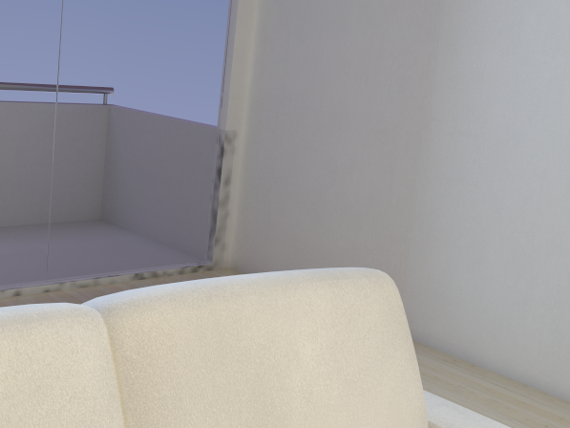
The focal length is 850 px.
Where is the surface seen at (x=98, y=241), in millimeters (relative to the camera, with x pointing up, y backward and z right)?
(-134, -4100, -914)

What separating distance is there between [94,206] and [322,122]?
1188mm

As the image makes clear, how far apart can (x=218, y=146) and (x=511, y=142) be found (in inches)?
64.9

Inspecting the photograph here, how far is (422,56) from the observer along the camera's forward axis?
3754mm

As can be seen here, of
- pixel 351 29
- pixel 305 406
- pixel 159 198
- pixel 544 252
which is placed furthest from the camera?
pixel 159 198

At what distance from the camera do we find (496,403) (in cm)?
327

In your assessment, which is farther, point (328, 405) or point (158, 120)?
point (158, 120)

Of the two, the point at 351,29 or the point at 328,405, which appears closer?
the point at 328,405

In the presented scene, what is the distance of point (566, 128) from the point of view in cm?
332

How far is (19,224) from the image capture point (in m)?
3.77

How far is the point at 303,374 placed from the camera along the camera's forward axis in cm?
136

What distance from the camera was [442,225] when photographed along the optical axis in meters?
3.73

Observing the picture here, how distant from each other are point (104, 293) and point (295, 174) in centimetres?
113

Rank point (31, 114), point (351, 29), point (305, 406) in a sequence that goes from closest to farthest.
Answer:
point (305, 406) < point (31, 114) < point (351, 29)

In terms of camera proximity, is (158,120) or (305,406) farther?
(158,120)

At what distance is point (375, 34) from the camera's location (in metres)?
3.92

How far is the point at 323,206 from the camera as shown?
4215 mm

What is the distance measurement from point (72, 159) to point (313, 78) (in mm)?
1247

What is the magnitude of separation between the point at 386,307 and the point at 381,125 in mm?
2454

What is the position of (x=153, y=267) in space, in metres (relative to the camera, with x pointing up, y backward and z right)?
(-0.28, -4.38, -0.69)

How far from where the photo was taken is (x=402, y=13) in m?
3.81

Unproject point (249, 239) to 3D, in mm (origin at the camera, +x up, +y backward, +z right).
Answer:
(-137, -4603, -193)

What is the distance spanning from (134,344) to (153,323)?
0.04m
